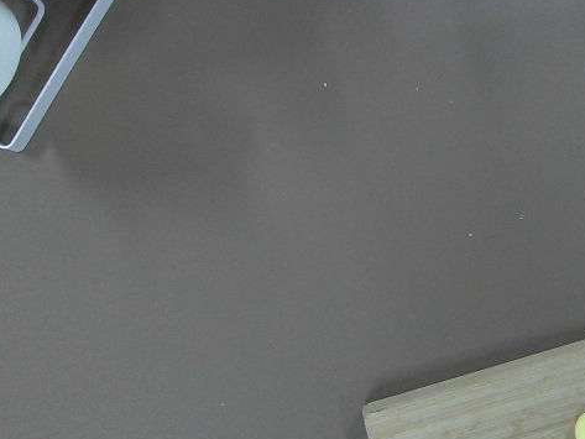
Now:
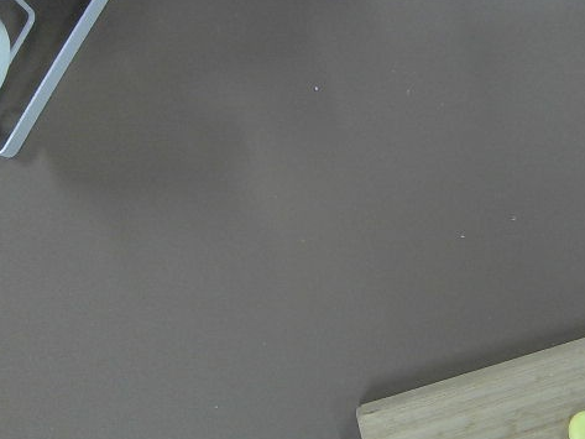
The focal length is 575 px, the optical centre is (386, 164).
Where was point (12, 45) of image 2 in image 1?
[23, 36]
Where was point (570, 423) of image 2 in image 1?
[577, 423]
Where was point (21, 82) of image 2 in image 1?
[29, 74]
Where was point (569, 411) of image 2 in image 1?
[576, 411]
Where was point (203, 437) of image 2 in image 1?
[209, 432]
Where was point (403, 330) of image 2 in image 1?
[411, 328]
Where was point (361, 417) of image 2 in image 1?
[368, 416]
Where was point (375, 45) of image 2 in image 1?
[385, 41]
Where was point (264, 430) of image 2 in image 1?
[270, 427]
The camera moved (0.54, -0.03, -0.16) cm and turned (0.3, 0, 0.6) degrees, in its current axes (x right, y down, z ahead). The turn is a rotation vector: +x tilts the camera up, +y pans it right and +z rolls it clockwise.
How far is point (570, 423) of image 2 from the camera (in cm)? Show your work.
Match in image 1: (577, 423)
Lens distortion: small
With the camera's turn undone = (577, 423) rotated by (-0.3, 0, -0.6) degrees = (580, 425)
Shift in x = 580 - 570 = 10 px
Pixels from centre = 580 - 386 = 194 px
Depth = (focal length × move right - pixels from centre × move ahead) / shift = (575 × 0.54 - 194 × (-0.16)) / 10 = (310.5 - (-31.04)) / 10 = 341.54 / 10 = 34.2 cm
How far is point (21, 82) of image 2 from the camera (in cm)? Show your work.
Match in image 1: (29, 74)
Lens distortion: small
With the camera's turn undone = (29, 74) rotated by (-0.3, 0, -0.6) degrees = (28, 81)
Shift in x = 28 - 21 = 7 px, too small to triangulate
Depth ≈ 34.9 cm
